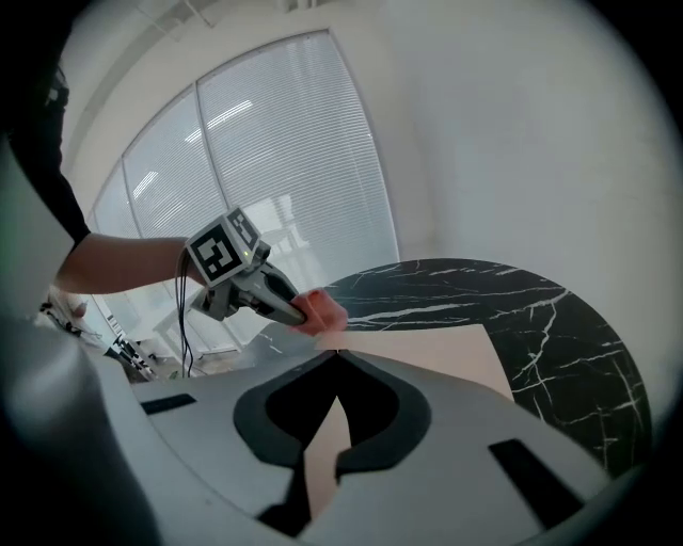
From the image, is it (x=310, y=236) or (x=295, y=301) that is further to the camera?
(x=310, y=236)

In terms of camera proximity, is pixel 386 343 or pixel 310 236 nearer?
pixel 386 343

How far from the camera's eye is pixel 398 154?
89.1 cm

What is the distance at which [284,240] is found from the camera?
110.2 centimetres

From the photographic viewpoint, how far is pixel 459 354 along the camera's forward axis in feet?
0.496

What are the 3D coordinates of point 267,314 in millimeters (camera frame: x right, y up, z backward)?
(-106, -63, -216)

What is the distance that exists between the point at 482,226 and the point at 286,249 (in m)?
1.209

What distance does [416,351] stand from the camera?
17.7 centimetres

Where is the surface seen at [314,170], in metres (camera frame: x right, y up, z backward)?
(-0.172, 0.653, -0.941)

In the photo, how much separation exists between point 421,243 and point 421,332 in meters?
1.079

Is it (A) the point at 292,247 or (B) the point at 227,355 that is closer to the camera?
(A) the point at 292,247

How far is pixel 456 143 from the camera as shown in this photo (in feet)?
1.901

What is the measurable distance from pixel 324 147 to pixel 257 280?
1056 millimetres

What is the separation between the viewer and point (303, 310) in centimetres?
24.4

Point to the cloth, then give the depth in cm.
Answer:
[318, 312], 25.1 cm

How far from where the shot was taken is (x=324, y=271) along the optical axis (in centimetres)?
121.1

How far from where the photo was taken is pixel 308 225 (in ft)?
3.533

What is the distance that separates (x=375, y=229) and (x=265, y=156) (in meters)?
0.906
